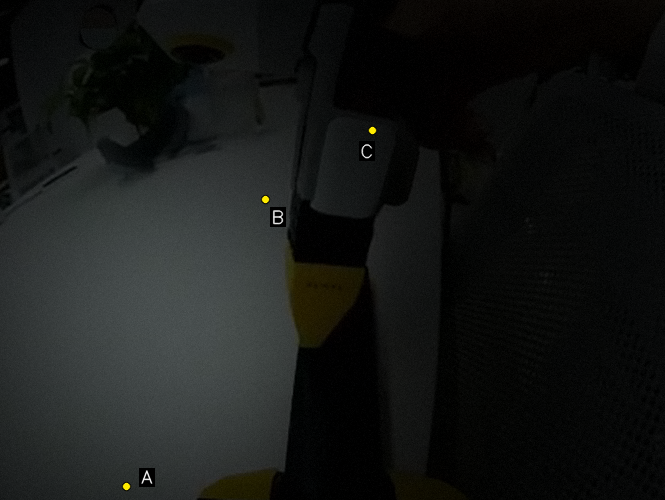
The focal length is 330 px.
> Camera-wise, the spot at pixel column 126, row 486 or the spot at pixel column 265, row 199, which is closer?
The spot at pixel column 126, row 486.
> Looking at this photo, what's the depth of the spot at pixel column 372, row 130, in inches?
3.6 inches.
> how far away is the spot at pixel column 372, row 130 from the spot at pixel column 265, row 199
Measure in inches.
10.2 inches.
